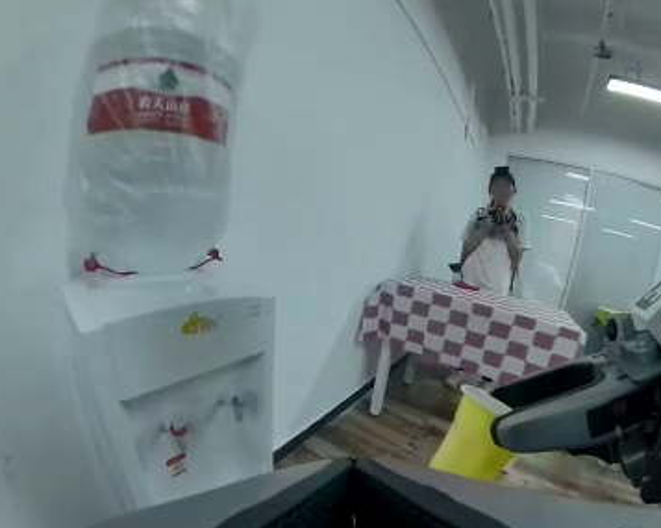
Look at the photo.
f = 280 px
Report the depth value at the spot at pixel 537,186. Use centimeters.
306.3 centimeters.
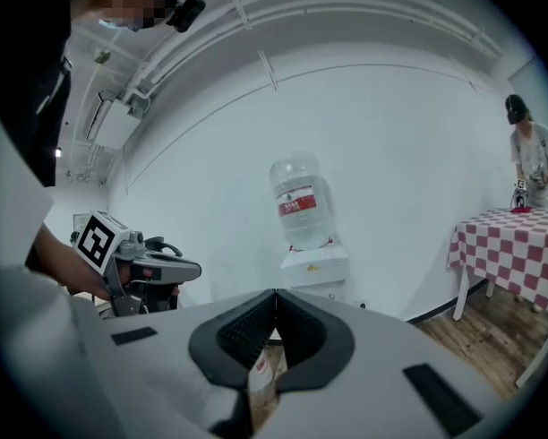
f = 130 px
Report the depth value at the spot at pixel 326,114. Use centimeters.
73.1 centimeters.
